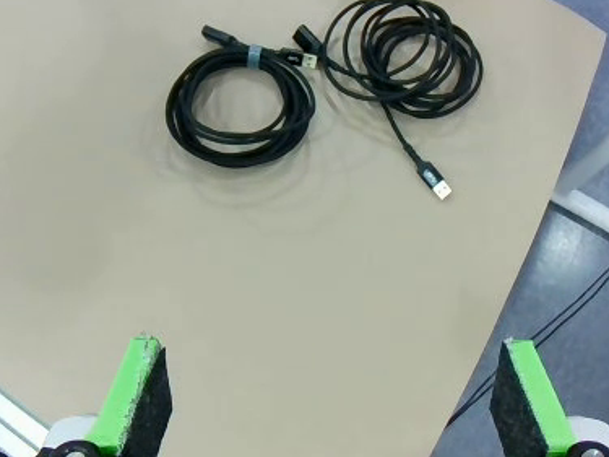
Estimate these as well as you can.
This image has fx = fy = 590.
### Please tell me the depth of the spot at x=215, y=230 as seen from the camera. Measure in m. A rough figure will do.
0.49 meters

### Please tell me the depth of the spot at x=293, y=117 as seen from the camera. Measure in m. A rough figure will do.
0.50 meters

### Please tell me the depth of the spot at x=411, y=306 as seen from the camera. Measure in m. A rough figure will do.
0.48 meters

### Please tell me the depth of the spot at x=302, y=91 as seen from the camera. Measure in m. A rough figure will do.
0.51 meters

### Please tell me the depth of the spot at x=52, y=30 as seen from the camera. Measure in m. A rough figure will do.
0.54 meters

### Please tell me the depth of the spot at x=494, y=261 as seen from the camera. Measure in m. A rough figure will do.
0.49 meters

